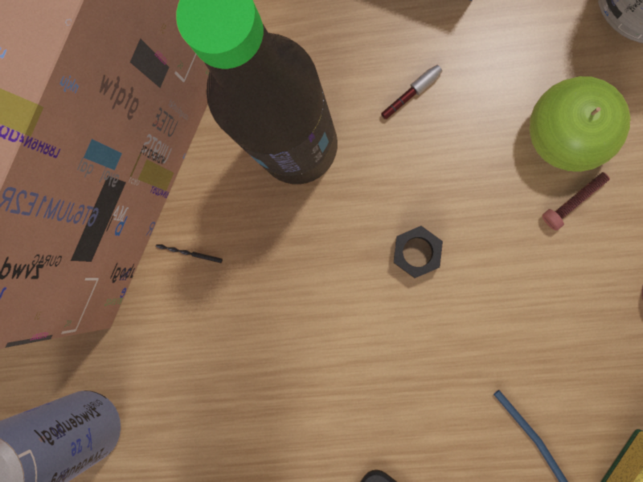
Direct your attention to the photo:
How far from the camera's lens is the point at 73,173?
0.33 metres

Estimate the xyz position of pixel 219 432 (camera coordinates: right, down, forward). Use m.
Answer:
(-0.075, 0.140, 0.456)

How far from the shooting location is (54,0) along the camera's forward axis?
28.0cm

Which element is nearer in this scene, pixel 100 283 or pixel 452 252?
pixel 100 283

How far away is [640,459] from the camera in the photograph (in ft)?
1.31

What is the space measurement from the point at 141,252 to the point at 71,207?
0.13 metres

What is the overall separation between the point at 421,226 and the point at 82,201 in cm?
22.1

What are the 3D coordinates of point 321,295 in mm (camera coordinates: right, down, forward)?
(0, 40, 455)

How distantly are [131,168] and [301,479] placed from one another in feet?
0.81

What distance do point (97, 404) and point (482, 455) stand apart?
27.4 cm

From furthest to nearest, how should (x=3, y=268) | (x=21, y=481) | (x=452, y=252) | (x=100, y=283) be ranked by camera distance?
(x=452, y=252), (x=100, y=283), (x=21, y=481), (x=3, y=268)

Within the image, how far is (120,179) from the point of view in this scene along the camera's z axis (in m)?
0.39

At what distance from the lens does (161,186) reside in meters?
0.45

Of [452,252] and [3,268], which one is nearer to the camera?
[3,268]

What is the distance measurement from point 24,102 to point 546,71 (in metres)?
0.34

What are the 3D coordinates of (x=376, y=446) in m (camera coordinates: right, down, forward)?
(0.039, 0.147, 0.445)

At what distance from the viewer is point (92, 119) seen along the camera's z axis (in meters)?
0.33

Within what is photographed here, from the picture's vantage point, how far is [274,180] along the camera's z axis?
1.519 feet

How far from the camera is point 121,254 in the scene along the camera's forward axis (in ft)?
1.42

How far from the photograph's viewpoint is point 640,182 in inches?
17.25

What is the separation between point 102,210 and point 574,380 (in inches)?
13.19

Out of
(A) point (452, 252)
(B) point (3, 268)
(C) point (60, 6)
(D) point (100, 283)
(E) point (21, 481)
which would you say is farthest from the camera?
(A) point (452, 252)

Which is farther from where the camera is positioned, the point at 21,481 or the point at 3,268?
the point at 21,481
